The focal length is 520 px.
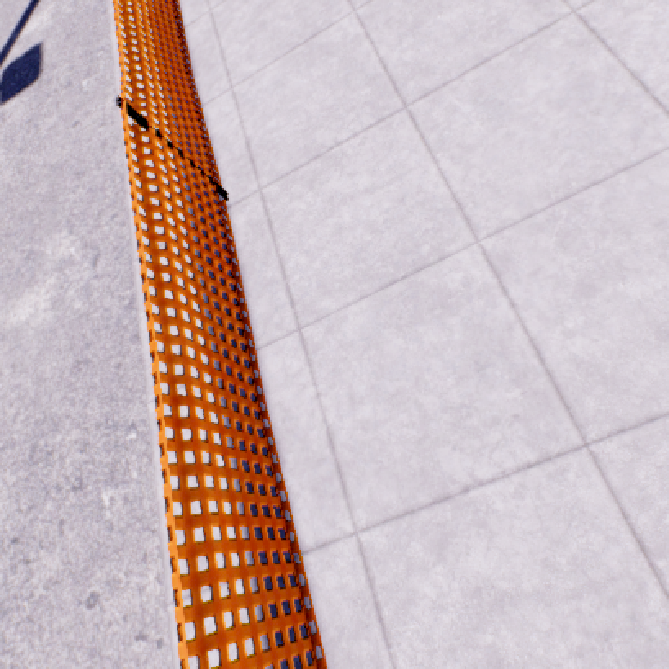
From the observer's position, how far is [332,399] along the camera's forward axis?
3.18 m

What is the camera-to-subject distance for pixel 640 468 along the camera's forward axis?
2.43 meters

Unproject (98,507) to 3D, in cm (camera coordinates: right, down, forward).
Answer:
(-165, 119, 386)

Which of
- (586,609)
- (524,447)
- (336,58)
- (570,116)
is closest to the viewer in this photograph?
(586,609)

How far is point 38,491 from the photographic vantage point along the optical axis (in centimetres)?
415

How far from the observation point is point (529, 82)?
3240mm

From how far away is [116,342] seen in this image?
14.1ft

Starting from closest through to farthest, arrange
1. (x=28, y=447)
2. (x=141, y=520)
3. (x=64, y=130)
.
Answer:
(x=141, y=520), (x=28, y=447), (x=64, y=130)

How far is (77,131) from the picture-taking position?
5.55 metres

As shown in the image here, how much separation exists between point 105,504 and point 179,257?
6.49 ft

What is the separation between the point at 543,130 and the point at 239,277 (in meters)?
2.24

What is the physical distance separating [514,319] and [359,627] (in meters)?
1.75

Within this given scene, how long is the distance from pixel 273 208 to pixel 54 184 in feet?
9.89

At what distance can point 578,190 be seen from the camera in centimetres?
291

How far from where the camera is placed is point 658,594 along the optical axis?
2294 mm

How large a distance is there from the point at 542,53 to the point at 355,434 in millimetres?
2734

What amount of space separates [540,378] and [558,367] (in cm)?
11

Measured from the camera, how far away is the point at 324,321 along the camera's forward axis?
336cm

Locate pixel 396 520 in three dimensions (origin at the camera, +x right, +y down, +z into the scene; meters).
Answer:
(0.33, 0.94, 2.83)

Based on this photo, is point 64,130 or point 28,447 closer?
point 28,447

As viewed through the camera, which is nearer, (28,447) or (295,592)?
(295,592)

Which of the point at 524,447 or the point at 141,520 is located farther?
the point at 141,520

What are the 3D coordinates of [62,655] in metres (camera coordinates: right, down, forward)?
(-1.73, 2.02, 3.62)
